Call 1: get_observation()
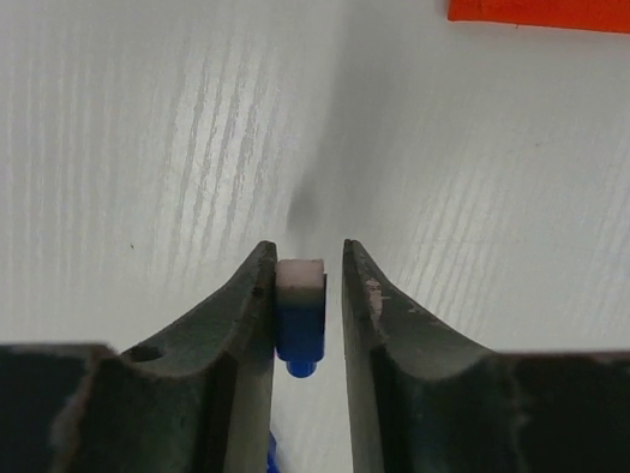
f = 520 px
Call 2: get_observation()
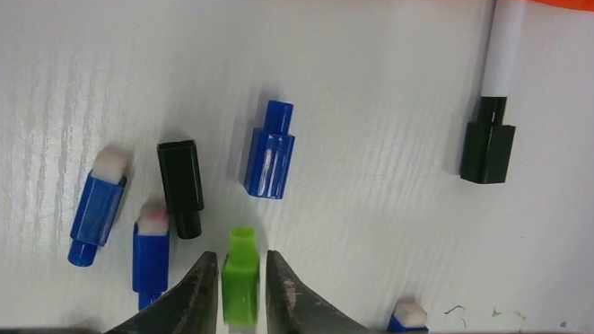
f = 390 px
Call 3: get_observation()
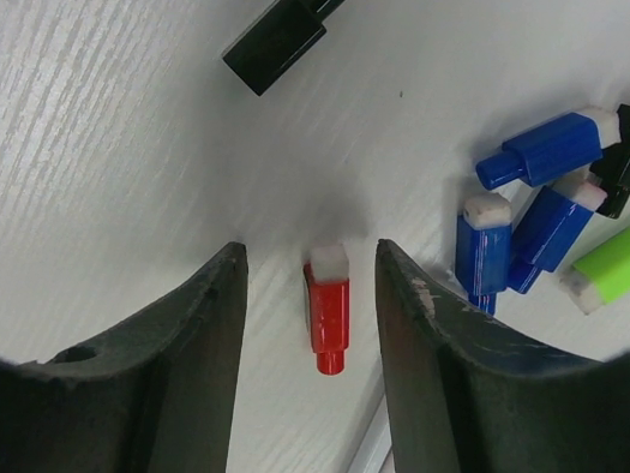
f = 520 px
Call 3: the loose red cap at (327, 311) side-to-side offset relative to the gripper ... 0.005 m right.
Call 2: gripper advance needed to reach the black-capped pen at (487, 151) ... 0.030 m.
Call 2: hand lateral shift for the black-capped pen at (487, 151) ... 0.095 m right.
